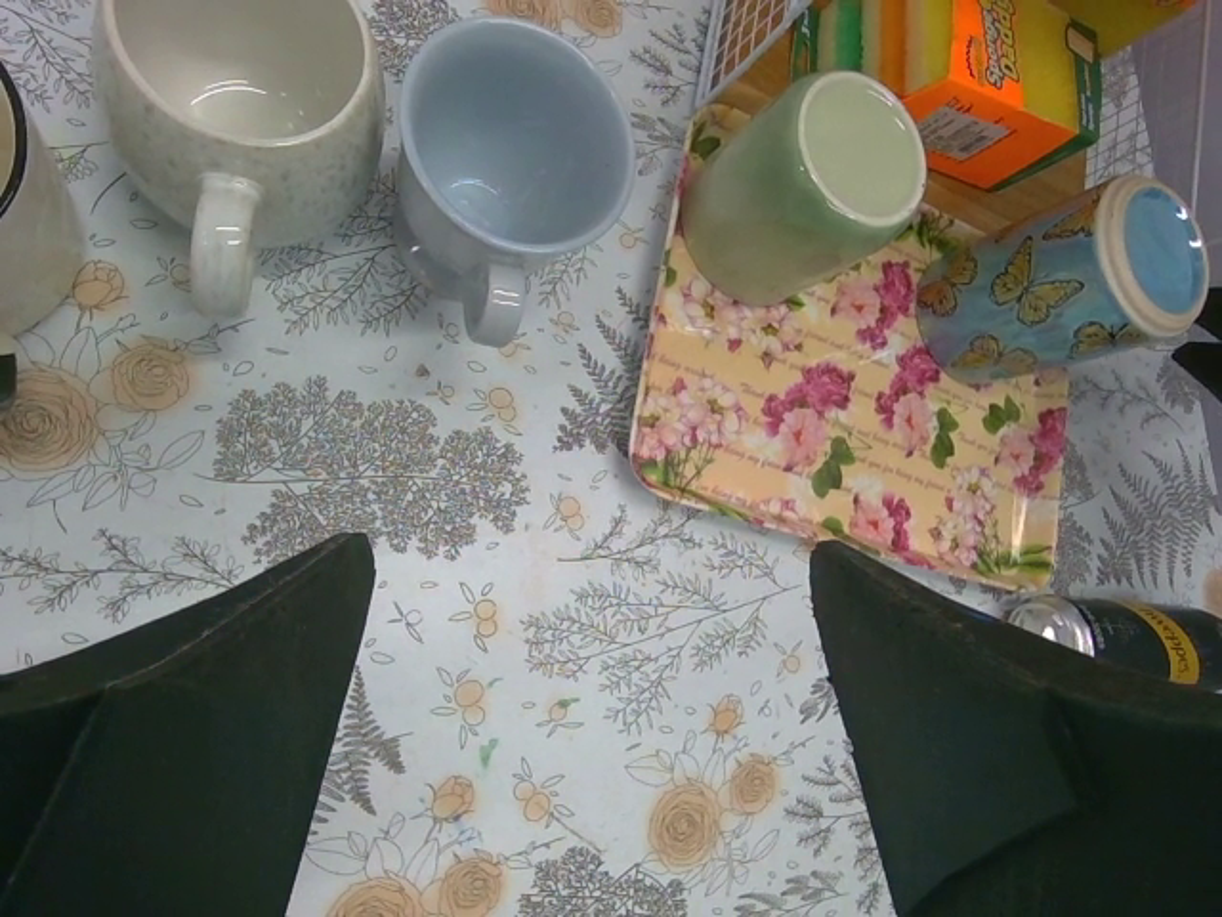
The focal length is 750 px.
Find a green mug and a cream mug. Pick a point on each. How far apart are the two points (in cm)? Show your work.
Green mug: at (816, 186), depth ≈ 31.3 cm
Cream mug: at (243, 104), depth ≈ 31.3 cm
Difference across the image ≈ 24.4 cm
Depth difference = 31.3 − 31.3 = 0.0 cm
Total distance = √(difference across the image² + depth difference²) = √(24.4² + 0.0²) = 24.4 cm
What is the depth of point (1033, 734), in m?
0.074
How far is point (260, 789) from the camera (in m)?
0.103
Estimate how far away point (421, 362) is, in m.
0.333
